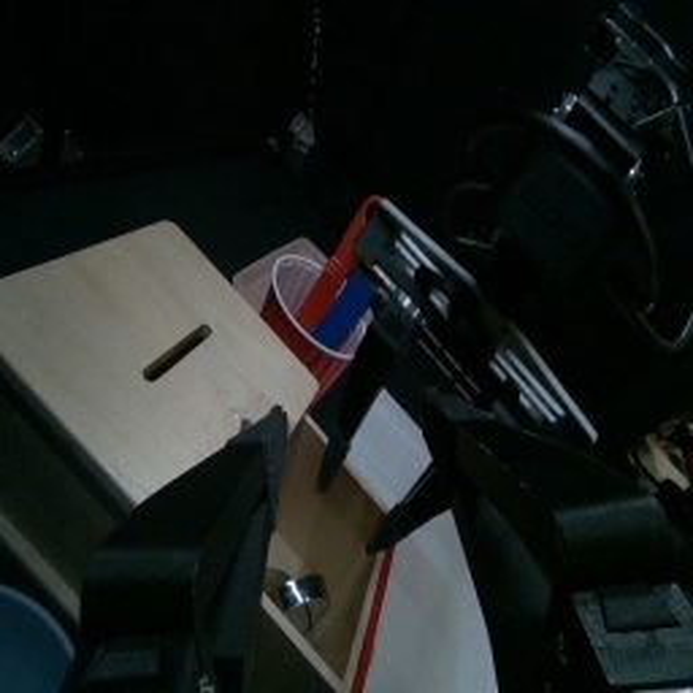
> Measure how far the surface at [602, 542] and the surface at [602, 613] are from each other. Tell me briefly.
The estimated distance from the surface at [602, 613] to the surface at [602, 542] is 1 cm.
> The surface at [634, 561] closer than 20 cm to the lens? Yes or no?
Yes
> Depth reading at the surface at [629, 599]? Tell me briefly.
The surface at [629, 599] is at a depth of 7 cm.
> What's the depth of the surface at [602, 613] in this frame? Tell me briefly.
Along the camera's viewing axis, the surface at [602, 613] is 7 cm out.
